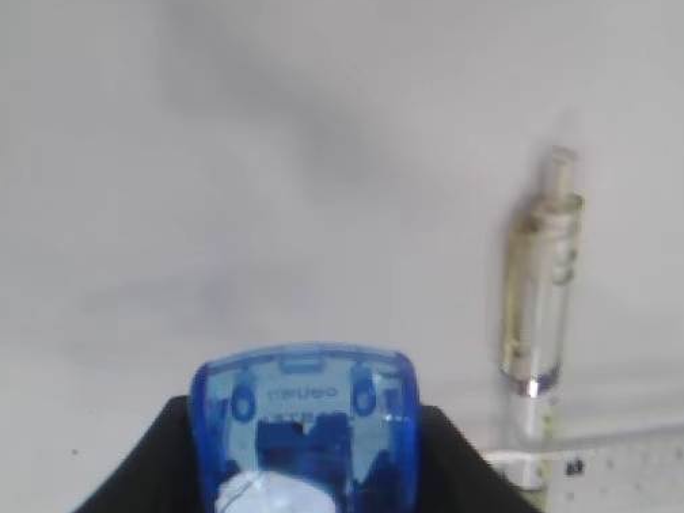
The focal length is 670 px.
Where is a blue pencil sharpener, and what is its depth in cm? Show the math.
Location: (306, 429)
Edges: (200, 463), (417, 463)
Size in the image = 417 − 200 = 217 px
Actual size ≈ 3.3 cm
Distance = focal length × actual size ÷ size in the image = 670 × 3.3 ÷ 217 = 10.2 cm
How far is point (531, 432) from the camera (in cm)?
17.8
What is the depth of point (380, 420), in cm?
10.0
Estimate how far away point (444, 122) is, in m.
0.145
